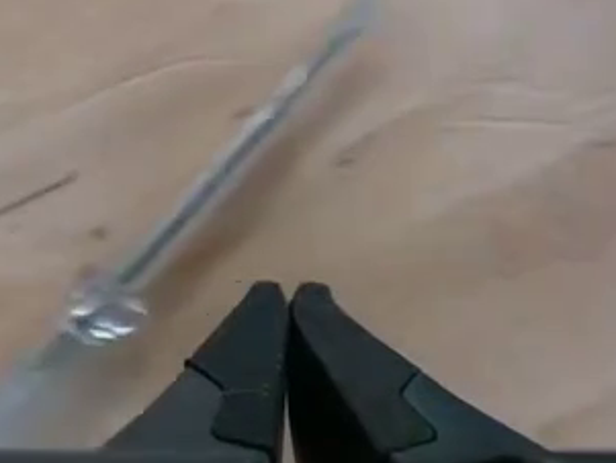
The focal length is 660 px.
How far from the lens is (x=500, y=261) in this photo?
4.88 inches

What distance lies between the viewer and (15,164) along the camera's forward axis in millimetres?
109

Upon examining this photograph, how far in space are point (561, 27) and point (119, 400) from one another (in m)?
0.10

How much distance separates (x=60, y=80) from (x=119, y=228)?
0.03 metres

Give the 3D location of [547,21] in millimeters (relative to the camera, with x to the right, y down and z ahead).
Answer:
(41, -36, 119)

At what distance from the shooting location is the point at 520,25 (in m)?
0.12

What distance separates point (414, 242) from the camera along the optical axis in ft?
0.40

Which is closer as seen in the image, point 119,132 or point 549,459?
point 549,459

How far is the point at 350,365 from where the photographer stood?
3.07 inches

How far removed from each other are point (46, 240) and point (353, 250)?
0.05 m

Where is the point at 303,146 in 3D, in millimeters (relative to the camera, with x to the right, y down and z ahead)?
(-1, -15, 116)

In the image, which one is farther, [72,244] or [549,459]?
[72,244]

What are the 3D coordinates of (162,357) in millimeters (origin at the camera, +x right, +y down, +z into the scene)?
(-26, 23, 118)

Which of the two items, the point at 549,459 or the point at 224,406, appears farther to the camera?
the point at 224,406

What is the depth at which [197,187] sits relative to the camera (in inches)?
4.51

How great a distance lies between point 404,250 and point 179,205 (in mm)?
41

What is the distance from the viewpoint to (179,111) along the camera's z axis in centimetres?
11.2

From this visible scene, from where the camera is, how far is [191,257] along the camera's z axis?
0.12 meters

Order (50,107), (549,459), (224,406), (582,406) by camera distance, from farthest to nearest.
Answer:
(582,406) → (50,107) → (224,406) → (549,459)

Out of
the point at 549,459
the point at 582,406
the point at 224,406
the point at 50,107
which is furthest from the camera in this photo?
the point at 582,406

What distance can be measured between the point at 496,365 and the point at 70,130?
0.285ft

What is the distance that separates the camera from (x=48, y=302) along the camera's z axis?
0.372 ft
